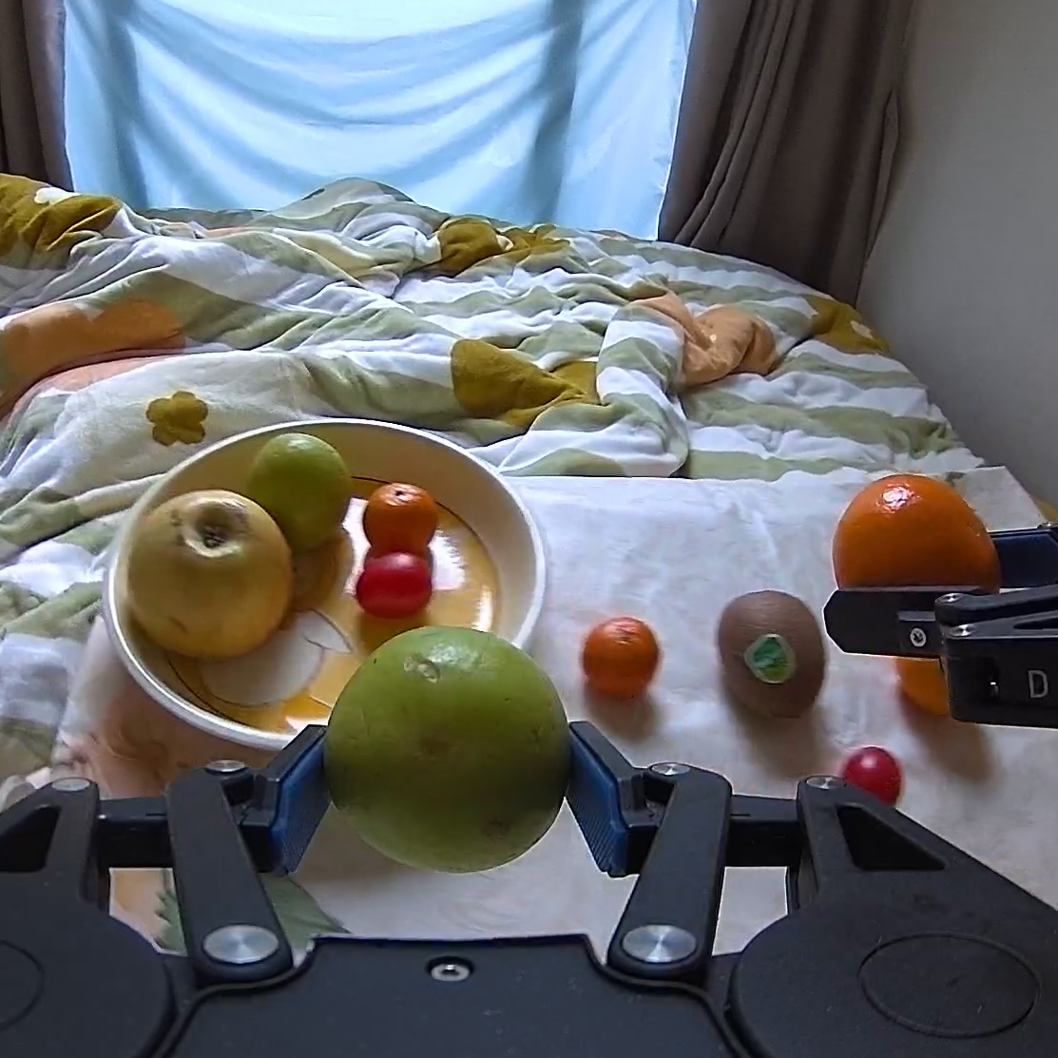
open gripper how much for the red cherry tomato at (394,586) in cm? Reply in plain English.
roughly 3.2 cm
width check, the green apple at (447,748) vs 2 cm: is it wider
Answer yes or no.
yes
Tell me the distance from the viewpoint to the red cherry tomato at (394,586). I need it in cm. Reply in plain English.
The red cherry tomato at (394,586) sits about 30.1 cm away.
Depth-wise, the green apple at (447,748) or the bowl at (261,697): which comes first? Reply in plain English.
Pretty sure it's the green apple.
